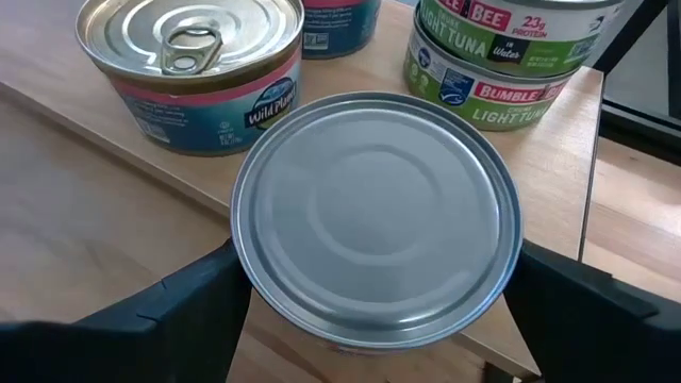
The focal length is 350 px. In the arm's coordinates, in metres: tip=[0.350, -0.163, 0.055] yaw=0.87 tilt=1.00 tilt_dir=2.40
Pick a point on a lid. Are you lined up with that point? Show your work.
Lid: pixel (377, 229)
Going straight down, the gripper lands at: (379, 250)
Gap right in the picture ≈ -0.004 m
Gap up in the picture ≈ -0.005 m (as if seen from straight overhead; perspective puts the point's pixel above the landing spot)
Picture right, in the arm's axes = (cos(yaw), sin(yaw)) = (cos(0.87), sin(0.87)) = (0.645, 0.764)
Picture up, in the arm's axes = (-sin(yaw), cos(yaw)) = (-0.764, 0.645)
Move = gap right × picture right + gap up × picture up = -0.004 × (0.645, 0.764) + (-0.005) × (-0.764, 0.645) = (0.001, -0.006) m
Target = tip + move = (0.350, -0.163) + (0.001, -0.006) = (0.351, -0.169) m
Distance to move = √(0.001² + (-0.006)²) = 0.006 m
Lined up (within 0.02 m)? 0.006 < 0.02, so yes
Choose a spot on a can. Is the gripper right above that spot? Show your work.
Can: pixel (197, 59)
Going straight down, the gripper lands at: (379, 250)
Gap right in the picture ≈ -0.065 m
Gap up in the picture ≈ 0.059 m
Picture right, in the arm's axes = (cos(yaw), sin(yaw)) = (cos(0.87), sin(0.87)) = (0.645, 0.764)
Picture up, in the arm's axes = (-sin(yaw), cos(yaw)) = (-0.764, 0.645)
Move = gap right × picture right + gap up × picture up = -0.065 × (0.645, 0.764) + 0.059 × (-0.764, 0.645) = (-0.087, -0.012) m
Target = tip + move = (0.350, -0.163) + (-0.087, -0.012) = (0.263, -0.175) m
Distance to move = √((-0.087)² + (-0.012)²) = 0.088 m
Lined up (within 0.02 m)? 0.088 ≥ 0.02, so no
